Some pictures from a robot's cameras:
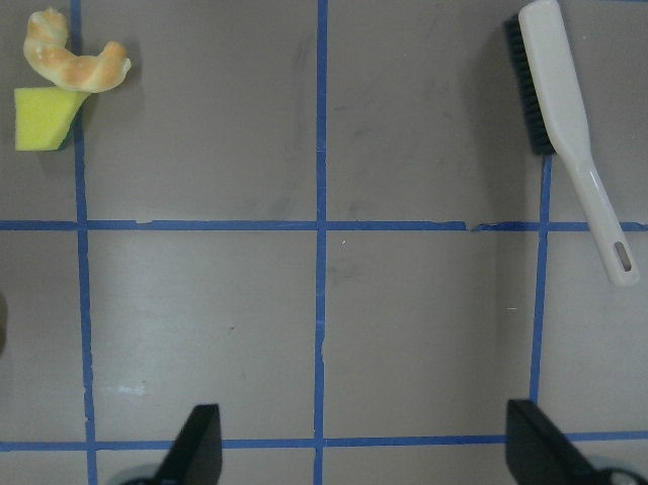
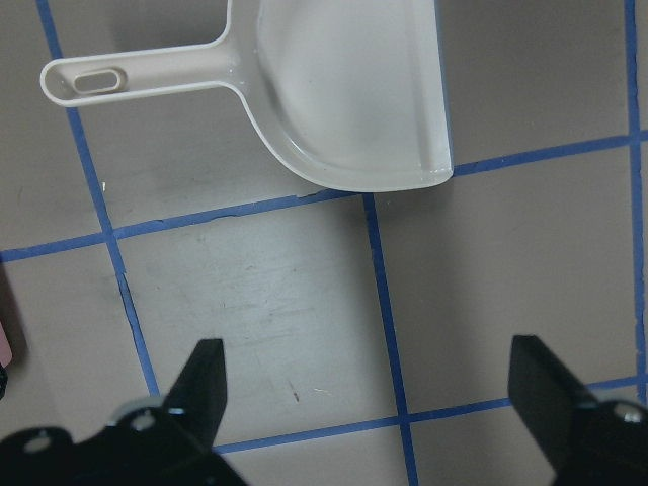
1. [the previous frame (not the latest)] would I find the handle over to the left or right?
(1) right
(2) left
1
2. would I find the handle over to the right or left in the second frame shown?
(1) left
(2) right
1
